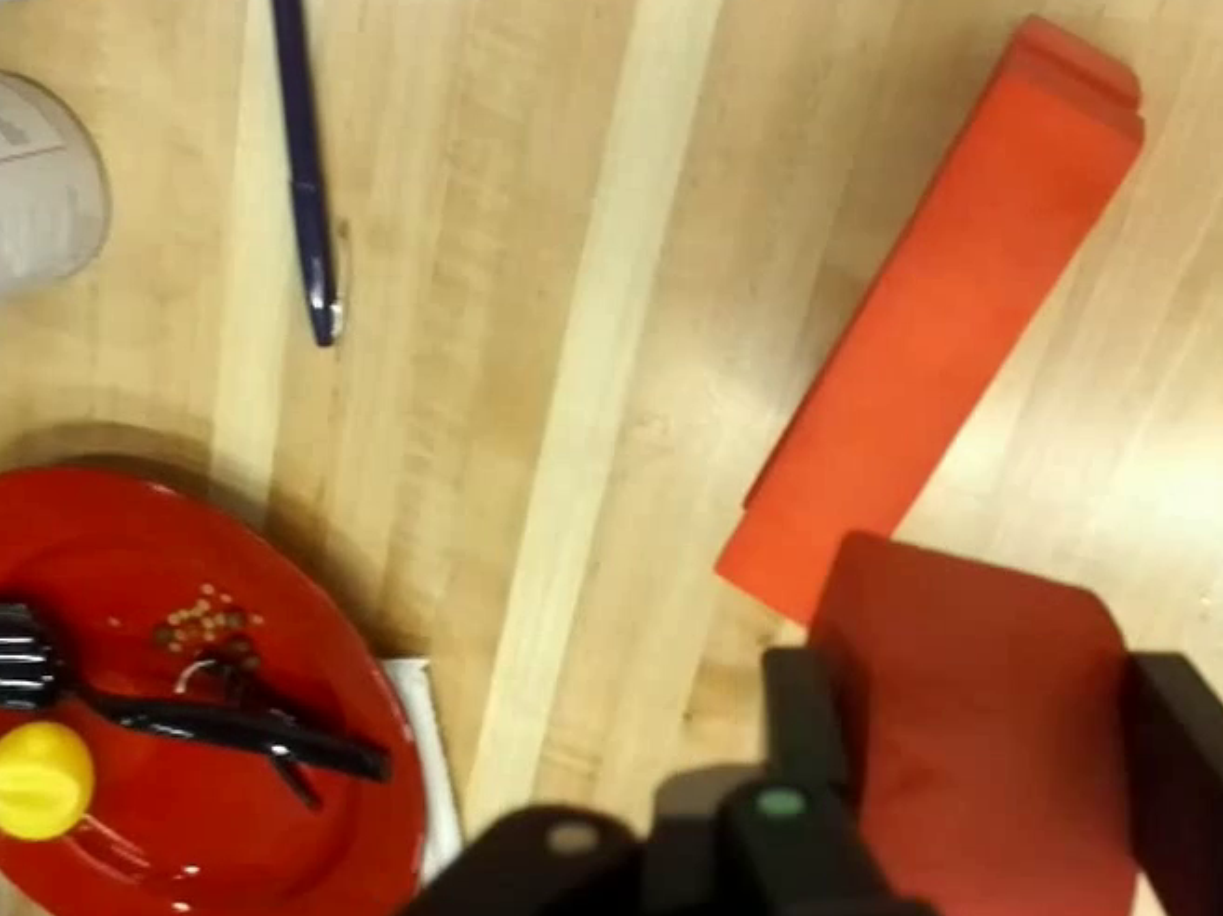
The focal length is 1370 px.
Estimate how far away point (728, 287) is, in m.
0.451
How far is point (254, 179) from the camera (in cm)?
47.4
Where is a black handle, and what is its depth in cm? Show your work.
Pixel: (254, 732)
Opposite edges: (86, 697), (388, 761)
Size in pixels = sqrt((388 - 86)^2 + (761 - 697)^2) = 309 px
Physical size ≈ 13.0 cm
Depth = focal length * physical size / size in pixels = 1370 * 13.0 / 309 = 57.6 cm
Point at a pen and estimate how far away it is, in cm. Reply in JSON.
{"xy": [311, 215], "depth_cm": 46.4}
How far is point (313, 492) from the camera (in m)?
0.522
